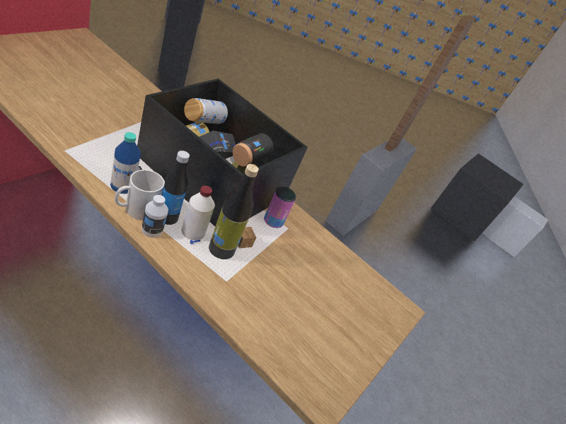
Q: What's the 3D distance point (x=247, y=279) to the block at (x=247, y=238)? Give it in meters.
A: 0.12
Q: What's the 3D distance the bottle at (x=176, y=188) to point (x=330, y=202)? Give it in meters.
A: 1.76
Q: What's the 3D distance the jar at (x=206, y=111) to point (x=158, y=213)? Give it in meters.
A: 0.40
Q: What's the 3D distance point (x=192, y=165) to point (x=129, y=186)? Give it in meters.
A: 0.19
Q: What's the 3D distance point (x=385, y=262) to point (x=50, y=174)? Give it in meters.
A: 1.81
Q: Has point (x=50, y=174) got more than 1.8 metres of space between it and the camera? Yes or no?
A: Yes
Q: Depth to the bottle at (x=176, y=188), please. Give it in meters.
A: 1.25
